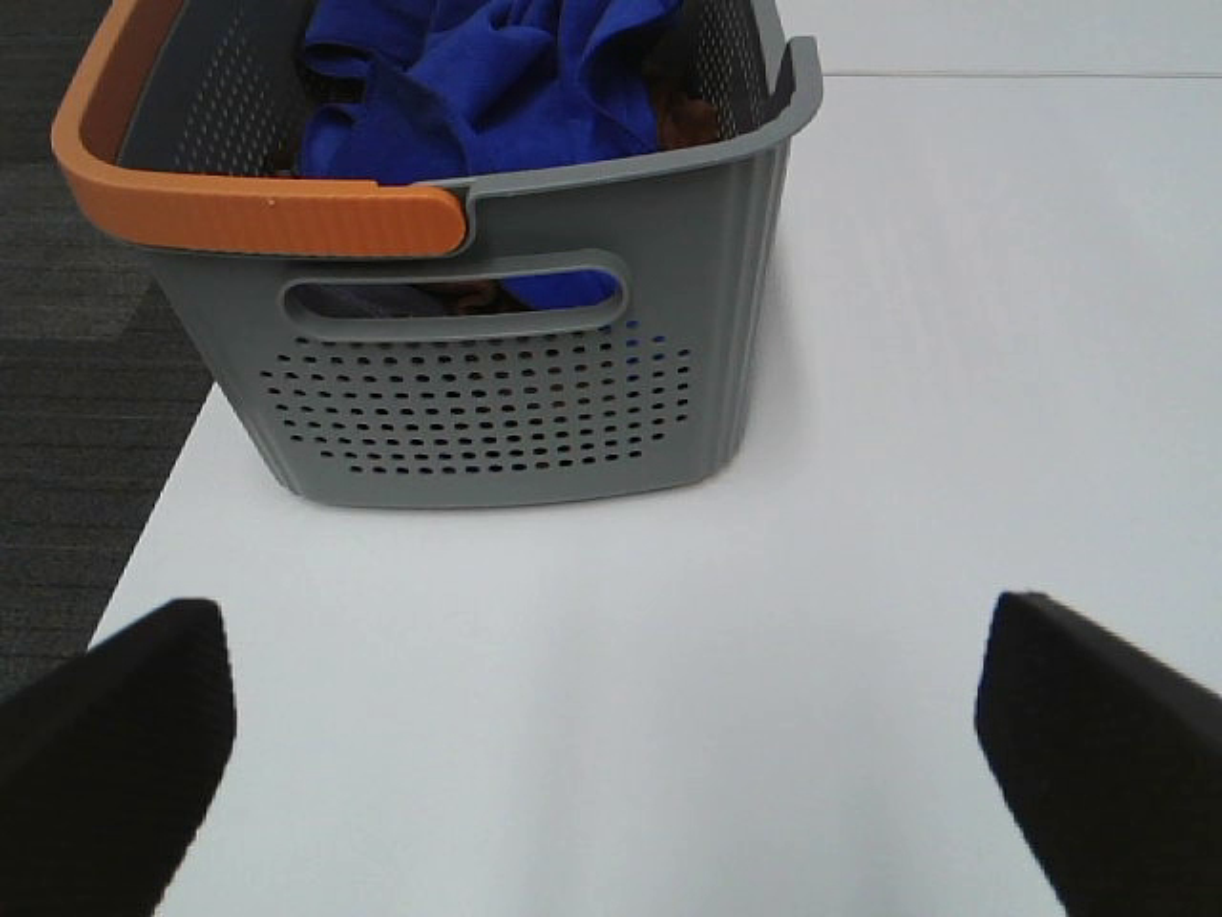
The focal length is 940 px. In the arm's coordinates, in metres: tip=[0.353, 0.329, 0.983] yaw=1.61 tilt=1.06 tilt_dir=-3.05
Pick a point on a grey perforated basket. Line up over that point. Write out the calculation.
Grey perforated basket: at (518, 383)
Where the gripper would land: below the picture
Offset right in the picture: about -0.044 m
Offset up in the picture: about 0.195 m
Picture right, in the arm's axes = (cos(yaw), sin(yaw)) = (cos(1.61), sin(1.61)) = (-0.039, 0.999)
Picture up, in the arm's axes = (-sin(yaw), cos(yaw)) = (-0.999, -0.039)
Move = offset right * picture right + offset up * picture up = -0.044 * (-0.039, 0.999) + 0.195 * (-0.999, -0.039) = (-0.193, -0.052) m
New position = tip + move = (0.353, 0.329) + (-0.193, -0.052) = (0.160, 0.277) m
Distance to move = sqrt((-0.193)^2 + (-0.052)^2) = 0.200 m
Lined up already (within 0.02 m)? 0.200 >= 0.02, so no
